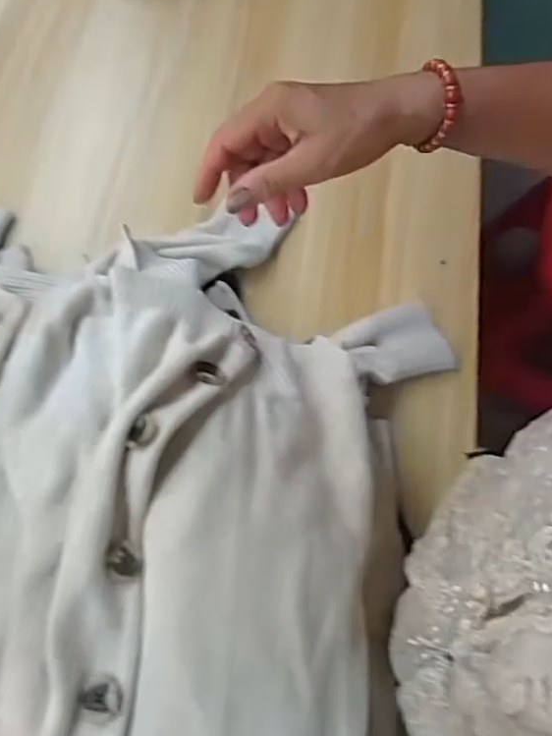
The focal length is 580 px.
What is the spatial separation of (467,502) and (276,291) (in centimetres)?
30.2

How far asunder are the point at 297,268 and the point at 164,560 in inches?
14.91

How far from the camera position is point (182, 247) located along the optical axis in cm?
63.9

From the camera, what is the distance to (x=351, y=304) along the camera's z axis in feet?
2.29

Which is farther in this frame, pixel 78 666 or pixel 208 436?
pixel 208 436

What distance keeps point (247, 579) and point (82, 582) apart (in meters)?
0.11

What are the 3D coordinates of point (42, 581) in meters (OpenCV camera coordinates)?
(-0.163, 0.142, 0.388)

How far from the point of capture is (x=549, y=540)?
294 mm

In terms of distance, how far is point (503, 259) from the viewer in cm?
155.8

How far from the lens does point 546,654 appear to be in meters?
0.24

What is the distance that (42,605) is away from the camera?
0.38 metres

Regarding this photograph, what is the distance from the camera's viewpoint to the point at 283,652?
39.8 cm

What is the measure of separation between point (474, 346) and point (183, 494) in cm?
41.8

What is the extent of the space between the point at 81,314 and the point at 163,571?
0.720ft

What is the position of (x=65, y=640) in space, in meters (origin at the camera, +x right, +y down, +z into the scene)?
(-0.142, 0.174, 0.379)

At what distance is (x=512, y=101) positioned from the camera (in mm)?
366

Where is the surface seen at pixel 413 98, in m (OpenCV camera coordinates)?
(0.075, -0.160, 0.344)

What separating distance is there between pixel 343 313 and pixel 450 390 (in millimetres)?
147

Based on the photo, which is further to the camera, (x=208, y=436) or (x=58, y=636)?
(x=208, y=436)

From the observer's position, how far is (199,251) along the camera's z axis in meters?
0.64
